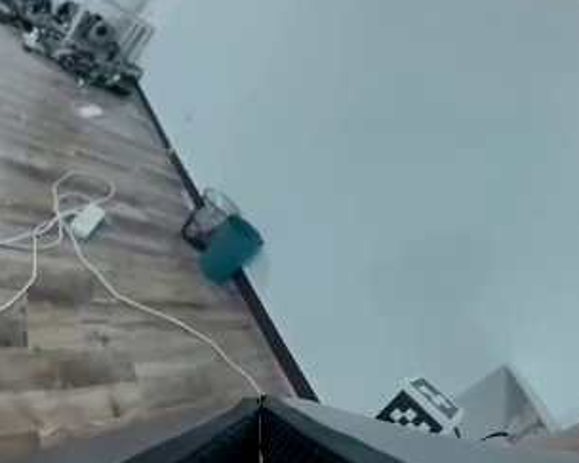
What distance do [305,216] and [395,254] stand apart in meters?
0.472

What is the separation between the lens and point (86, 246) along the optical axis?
976mm

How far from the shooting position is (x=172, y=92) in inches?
100.81

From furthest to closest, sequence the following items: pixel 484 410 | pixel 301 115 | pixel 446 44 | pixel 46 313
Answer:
pixel 301 115 → pixel 446 44 → pixel 484 410 → pixel 46 313

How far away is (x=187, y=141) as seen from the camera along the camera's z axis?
2190 millimetres

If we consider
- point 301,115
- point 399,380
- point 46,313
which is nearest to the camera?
point 46,313

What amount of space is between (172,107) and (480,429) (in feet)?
9.996

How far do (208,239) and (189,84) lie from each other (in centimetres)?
170.5

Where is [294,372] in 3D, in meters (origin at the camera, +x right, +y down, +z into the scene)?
(0.032, 0.640, 1.238)

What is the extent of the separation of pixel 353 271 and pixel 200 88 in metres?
2.002

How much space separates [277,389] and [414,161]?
112.1cm

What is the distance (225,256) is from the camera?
138.8 cm

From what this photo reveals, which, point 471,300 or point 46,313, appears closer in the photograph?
point 46,313

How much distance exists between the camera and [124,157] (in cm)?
175.8

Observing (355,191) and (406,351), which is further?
(355,191)

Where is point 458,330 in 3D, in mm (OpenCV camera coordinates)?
(607, 341, 944)

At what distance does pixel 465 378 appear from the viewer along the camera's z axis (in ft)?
2.901

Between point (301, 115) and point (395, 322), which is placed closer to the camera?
point (395, 322)

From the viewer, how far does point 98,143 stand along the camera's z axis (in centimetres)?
161.9

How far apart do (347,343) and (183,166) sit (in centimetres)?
173.1

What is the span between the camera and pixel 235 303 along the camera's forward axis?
1.413 meters

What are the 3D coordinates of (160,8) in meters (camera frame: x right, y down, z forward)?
(-1.862, -3.486, 3.648)

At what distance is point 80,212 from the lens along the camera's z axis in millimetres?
1076
